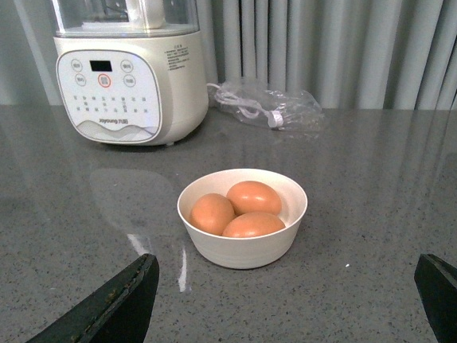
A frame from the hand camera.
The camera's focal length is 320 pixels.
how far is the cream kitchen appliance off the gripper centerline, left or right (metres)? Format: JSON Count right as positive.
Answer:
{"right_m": -0.184}
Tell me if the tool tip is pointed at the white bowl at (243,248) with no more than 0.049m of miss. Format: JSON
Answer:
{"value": false}
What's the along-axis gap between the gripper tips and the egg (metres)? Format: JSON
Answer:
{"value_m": 0.189}
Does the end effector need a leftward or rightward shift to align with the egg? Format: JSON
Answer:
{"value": "left"}
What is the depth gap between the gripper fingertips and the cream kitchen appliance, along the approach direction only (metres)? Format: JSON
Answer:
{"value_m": 0.373}
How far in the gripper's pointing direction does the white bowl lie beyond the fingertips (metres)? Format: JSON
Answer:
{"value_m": 0.119}
